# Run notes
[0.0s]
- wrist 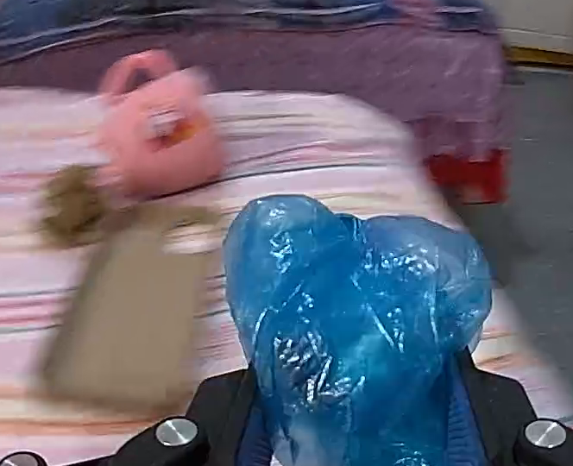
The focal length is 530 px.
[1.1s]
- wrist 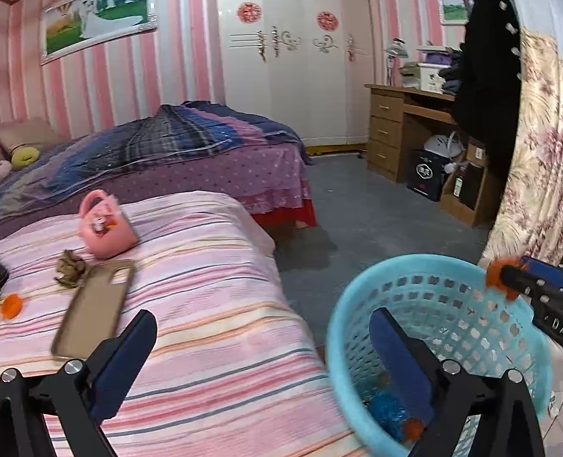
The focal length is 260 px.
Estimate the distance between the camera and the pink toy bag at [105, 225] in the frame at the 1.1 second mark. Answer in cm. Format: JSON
{"value_cm": 28.1}
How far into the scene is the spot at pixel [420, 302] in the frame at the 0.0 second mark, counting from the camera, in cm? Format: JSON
{"value_cm": 9.9}
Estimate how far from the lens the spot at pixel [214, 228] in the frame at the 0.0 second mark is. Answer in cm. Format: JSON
{"value_cm": 32.0}
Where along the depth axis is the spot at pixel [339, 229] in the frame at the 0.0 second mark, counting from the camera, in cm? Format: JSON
{"value_cm": 11.4}
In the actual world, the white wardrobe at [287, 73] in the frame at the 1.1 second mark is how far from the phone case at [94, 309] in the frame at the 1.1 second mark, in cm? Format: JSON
{"value_cm": 236.9}
